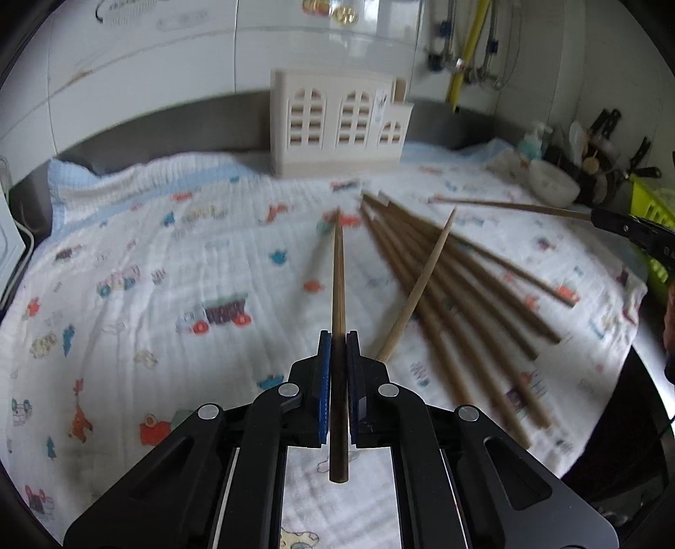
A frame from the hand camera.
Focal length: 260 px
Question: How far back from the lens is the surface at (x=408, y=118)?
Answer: 31.3 cm

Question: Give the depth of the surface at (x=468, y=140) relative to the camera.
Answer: 53.0 cm

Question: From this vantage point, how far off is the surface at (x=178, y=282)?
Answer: 17.8 cm

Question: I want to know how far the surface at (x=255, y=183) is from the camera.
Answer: 30.5 cm

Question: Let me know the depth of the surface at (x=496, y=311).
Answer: 17.7 cm

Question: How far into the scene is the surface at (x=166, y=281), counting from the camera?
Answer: 17.8 cm

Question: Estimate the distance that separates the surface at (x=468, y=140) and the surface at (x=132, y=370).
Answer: 72.7 cm

